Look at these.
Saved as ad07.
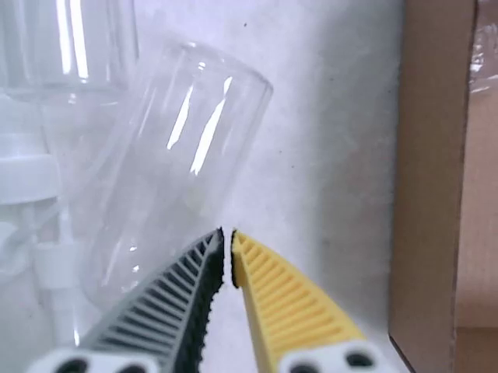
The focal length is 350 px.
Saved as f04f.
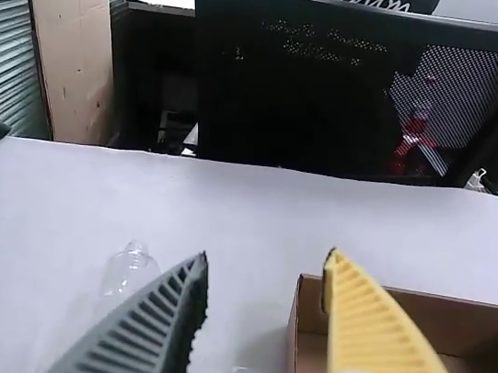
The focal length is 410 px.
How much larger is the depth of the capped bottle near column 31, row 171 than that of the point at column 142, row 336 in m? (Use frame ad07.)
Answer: approx. 0.061 m
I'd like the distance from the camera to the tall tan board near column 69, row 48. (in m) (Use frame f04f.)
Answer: approx. 1.017 m
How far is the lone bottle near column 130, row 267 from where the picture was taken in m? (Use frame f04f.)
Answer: approx. 0.311 m
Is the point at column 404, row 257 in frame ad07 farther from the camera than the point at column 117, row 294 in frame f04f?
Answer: nope
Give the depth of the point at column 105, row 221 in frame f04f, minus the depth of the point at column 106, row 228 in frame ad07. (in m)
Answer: 0.229 m
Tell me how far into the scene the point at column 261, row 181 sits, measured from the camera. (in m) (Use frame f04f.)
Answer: approx. 0.471 m
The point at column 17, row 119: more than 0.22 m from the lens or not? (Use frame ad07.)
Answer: nope
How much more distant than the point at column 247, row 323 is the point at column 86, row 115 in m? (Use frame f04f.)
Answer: approx. 0.863 m
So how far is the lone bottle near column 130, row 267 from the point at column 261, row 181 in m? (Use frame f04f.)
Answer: approx. 0.202 m
